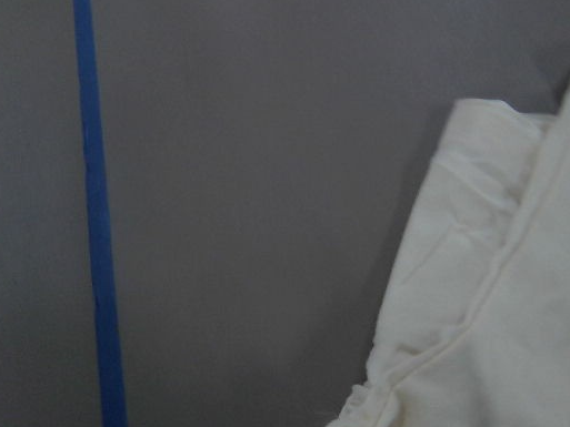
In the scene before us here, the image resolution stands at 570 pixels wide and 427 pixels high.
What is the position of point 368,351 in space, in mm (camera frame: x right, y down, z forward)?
(33, 54, 202)

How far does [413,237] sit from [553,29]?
0.406 ft

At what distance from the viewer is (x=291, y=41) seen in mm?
262

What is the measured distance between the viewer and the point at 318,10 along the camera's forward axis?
0.874ft

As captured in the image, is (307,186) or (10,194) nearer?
(307,186)

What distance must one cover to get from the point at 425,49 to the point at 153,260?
0.529 feet

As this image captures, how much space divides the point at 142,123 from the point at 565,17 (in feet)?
0.69

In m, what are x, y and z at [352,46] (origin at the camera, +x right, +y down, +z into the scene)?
(0.034, -0.083, 0.255)

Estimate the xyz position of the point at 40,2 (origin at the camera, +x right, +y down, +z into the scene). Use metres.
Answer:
(-0.142, -0.123, 0.300)

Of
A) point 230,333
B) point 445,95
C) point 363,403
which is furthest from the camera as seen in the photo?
point 445,95

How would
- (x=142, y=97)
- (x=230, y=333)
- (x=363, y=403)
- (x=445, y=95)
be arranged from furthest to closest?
(x=142, y=97)
(x=445, y=95)
(x=230, y=333)
(x=363, y=403)

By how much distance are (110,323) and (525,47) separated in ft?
0.74

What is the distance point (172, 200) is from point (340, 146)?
0.267ft

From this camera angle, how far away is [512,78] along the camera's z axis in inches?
9.24

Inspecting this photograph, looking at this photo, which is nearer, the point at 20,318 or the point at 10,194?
the point at 20,318

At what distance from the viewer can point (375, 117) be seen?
0.783 ft

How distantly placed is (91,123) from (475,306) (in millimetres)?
200

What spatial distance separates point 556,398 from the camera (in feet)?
0.60

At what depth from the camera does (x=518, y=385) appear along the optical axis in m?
0.18

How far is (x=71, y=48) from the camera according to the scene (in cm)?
28.4

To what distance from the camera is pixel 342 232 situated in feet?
0.73

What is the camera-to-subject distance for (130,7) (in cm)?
28.7

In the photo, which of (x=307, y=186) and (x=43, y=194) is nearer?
(x=307, y=186)
